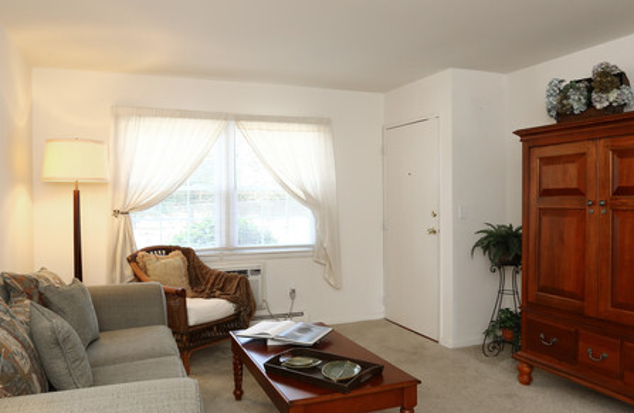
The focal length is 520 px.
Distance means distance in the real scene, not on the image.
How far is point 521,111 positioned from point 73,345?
3.84 meters

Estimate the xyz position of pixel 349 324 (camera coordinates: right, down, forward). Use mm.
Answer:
(334, 1194, 5195)

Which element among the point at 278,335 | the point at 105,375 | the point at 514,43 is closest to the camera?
the point at 105,375

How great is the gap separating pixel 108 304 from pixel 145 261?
982 millimetres

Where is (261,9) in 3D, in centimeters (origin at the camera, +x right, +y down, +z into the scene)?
(-32, -116, 308)

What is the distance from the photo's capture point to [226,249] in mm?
4888

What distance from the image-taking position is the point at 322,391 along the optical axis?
2.25 metres

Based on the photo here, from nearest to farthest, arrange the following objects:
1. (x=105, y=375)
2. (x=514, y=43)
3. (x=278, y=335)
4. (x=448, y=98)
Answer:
(x=105, y=375)
(x=278, y=335)
(x=514, y=43)
(x=448, y=98)

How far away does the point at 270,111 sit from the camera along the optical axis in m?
5.00

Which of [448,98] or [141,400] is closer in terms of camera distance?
[141,400]

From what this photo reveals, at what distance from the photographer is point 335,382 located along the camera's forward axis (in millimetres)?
2251

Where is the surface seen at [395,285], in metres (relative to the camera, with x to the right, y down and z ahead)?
(0.80, 0.81, 5.19)

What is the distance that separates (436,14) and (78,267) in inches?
123

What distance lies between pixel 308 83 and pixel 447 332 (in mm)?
2626

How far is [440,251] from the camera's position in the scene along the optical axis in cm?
447

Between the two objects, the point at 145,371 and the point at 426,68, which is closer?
the point at 145,371

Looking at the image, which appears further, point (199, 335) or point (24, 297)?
point (199, 335)

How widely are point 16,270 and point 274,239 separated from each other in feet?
7.24

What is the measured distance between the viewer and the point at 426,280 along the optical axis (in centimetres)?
468

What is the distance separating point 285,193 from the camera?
5144 millimetres

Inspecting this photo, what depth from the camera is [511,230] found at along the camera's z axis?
4.17 m

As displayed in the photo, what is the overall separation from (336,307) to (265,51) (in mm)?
2631

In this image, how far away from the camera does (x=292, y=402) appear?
2.12 m
